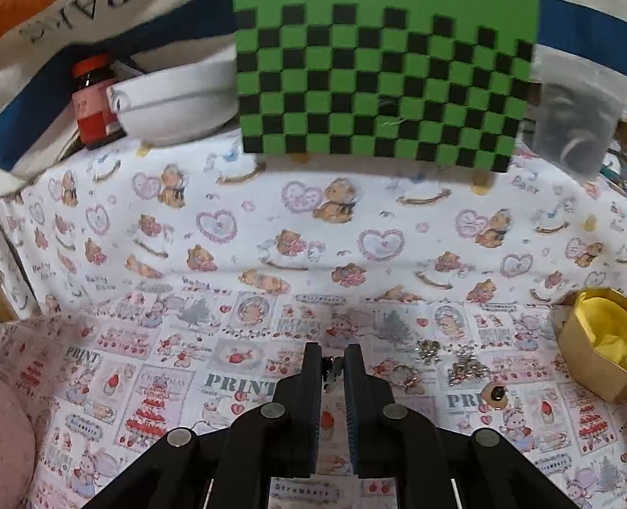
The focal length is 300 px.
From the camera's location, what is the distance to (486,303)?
25.7cm

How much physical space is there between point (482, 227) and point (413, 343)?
110mm

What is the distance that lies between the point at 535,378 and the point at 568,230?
0.449 feet

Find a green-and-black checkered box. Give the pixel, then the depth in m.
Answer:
(380, 78), 0.142 m

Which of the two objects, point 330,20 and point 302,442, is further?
point 330,20

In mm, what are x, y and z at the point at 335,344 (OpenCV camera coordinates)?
(17, 70, 229)

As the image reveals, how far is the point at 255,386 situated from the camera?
19.4cm

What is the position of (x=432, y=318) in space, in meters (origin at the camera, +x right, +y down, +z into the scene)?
(0.104, 0.055, 0.248)

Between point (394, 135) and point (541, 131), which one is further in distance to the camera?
point (541, 131)

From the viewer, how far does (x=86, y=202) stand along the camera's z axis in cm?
22.9

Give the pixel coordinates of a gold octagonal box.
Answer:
(609, 344)

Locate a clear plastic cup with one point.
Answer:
(572,127)

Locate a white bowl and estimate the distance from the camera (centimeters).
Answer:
[173,103], 17.1 centimeters

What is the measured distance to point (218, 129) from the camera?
0.219 metres

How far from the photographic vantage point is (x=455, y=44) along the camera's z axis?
12.2 cm

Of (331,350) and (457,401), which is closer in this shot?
(457,401)

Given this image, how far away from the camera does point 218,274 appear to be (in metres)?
0.267

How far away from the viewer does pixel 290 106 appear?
0.515ft

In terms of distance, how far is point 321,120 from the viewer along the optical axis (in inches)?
6.36

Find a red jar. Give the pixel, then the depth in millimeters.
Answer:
(94, 103), 216 millimeters

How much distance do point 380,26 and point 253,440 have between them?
18.3 centimetres

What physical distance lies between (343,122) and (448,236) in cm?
12.5
